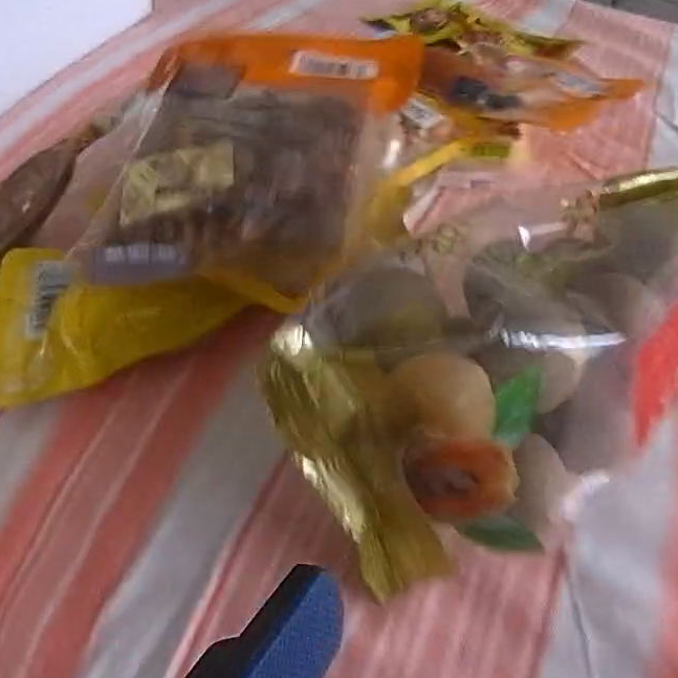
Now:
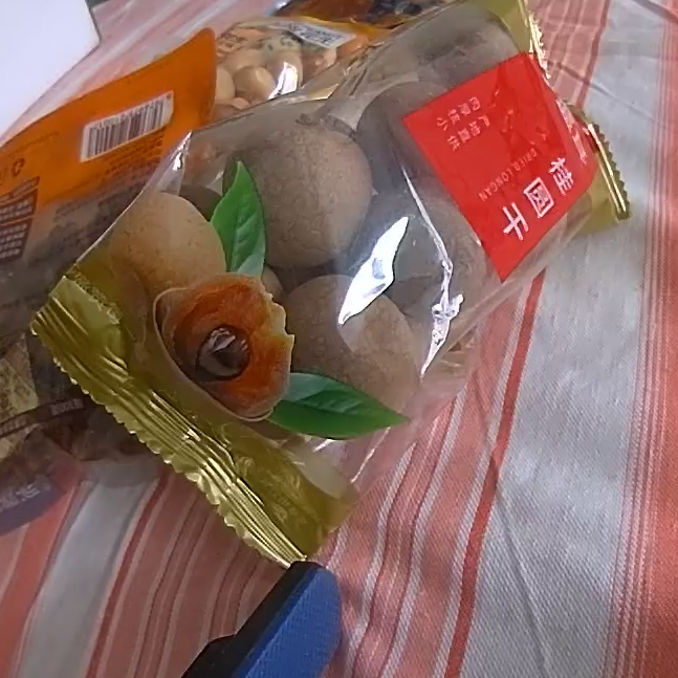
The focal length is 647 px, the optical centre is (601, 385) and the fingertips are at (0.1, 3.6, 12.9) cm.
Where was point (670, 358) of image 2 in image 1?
out of view
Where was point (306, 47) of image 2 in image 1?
[406, 122]
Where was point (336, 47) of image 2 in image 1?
[429, 126]
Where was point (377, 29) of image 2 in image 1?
[462, 115]
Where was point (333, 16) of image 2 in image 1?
[423, 90]
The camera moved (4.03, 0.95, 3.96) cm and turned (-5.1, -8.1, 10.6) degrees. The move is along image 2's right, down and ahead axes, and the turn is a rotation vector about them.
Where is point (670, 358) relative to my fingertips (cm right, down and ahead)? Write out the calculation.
In image 1: out of view, so can't triangulate
Depth by eye ≈ 13.9 cm
Right of the camera = (x − centre x) × depth / focal length = (670 − 601) × 13.9 / 647 = 1.5 cm
Down from the camera = (y − centre y) × depth / focal length = (358 − 385) × 13.9 / 647 = -0.6 cm
From the fingertips = (right, down, depth) − fingertips = (1.5, -0.6, 13.9) − (0.1, 3.6, 12.9) = (1.4, -4.2, 1.0) cm
Would closing now pinch that exact spot? no
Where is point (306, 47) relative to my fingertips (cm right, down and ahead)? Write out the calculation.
In image 1: (406, 122)
Lens distortion: too large to triangulate
Depth by eye ≈ 18.3 cm
Right of the camera ≈ -10.1 cm
Down from the camera ≈ -11.6 cm
From the fingertips = (right, down, depth) − fingertips = (-10.1, -11.6, 18.3) − (0.1, 3.6, 12.9) = (-10.2, -15.2, 5.4) cm
Would closing now pinch that exact spot? no
